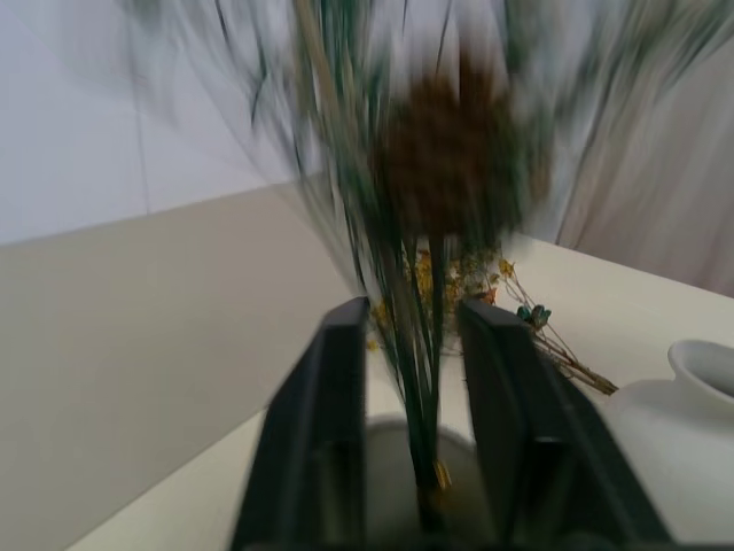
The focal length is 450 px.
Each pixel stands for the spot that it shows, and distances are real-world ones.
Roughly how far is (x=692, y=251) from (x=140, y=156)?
1.119 m

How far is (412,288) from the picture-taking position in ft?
0.347

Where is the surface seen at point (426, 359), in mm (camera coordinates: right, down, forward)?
(15, 21, 115)

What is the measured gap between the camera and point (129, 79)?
0.490 meters

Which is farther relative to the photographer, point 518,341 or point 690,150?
point 690,150

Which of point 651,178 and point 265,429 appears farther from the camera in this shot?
point 651,178

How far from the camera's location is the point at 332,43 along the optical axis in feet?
0.318

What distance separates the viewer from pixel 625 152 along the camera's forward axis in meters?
1.006

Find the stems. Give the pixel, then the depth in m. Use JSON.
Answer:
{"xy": [420, 378], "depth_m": 0.117}

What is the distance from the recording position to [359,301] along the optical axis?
0.103m

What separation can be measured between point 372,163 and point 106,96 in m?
0.501

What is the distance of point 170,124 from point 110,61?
3.64 inches

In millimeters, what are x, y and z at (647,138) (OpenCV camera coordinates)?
(613, -304, 979)

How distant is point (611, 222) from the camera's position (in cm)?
107.1

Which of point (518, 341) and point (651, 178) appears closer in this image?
point (518, 341)

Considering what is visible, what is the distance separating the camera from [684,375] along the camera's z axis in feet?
0.663

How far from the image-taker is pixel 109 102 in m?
0.484

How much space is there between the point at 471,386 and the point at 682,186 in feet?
3.733
